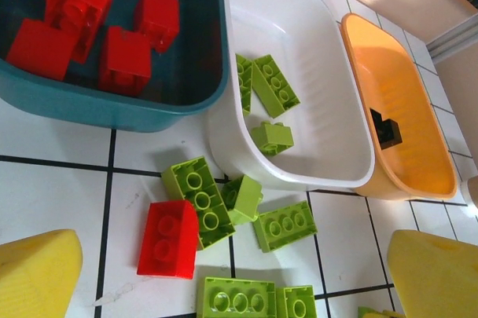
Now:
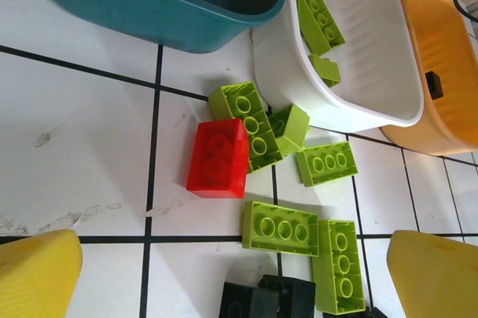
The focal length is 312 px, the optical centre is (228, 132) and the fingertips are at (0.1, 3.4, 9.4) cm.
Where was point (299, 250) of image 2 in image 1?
out of view
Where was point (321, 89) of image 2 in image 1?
[264, 166]
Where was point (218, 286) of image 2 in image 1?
out of view
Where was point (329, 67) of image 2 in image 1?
[282, 133]
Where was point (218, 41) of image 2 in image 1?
[166, 123]
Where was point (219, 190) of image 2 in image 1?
[167, 274]
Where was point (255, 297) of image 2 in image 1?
out of view
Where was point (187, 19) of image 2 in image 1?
[130, 113]
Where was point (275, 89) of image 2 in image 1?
[227, 160]
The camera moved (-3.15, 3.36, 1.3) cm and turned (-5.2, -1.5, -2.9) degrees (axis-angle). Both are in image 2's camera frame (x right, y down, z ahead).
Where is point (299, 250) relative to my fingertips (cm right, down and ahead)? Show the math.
Match in image 1: out of view, so can't triangulate
Depth by eye ≈ 22.9 cm
Right of the camera = (x − centre x) × depth / focal length = (299 − 228) × 22.9 / 312 = 5.2 cm
Down from the camera = (y − centre y) × depth / focal length = (250 − 132) × 22.9 / 312 = 8.7 cm
From the fingertips = (right, down, depth) − fingertips = (5.2, 8.7, 22.9) − (0.1, 3.4, 9.4) = (5.1, 5.3, 13.5) cm
Would the fingertips close on that exact spot? no
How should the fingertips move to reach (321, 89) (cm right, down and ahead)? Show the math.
Match in image 1: (264, 166)
Lens distortion: small
Corrected for the turn = (264, 166) rotated by (5.2, 1.5, 2.9) degrees = (271, 140)
Shift in y = 140 − 89 = 51 px
Pixels from centre = 140 − 132 = 8 px
Depth = (focal length × move down − pixels from centre × move ahead) / shift = (312 × 3.36 − 8 × 1.3) / 51 = (1048.32 − 10.4) / 51 = 1037.92 / 51 = 20.4 cm
Right of the camera = (x − centre x) × depth / focal length = (321 − 228) × 20.4 / 312 = 6.1 cm
Down from the camera = (y − centre y) × depth / focal length = (89 − 132) × 20.4 / 312 = -2.8 cm
From the fingertips = (right, down, depth) − fingertips = (6.1, -2.8, 20.4) − (0.1, 3.4, 9.4) = (6.0, -6.2, 11.0) cm
Would the fingertips close on that exact spot? no
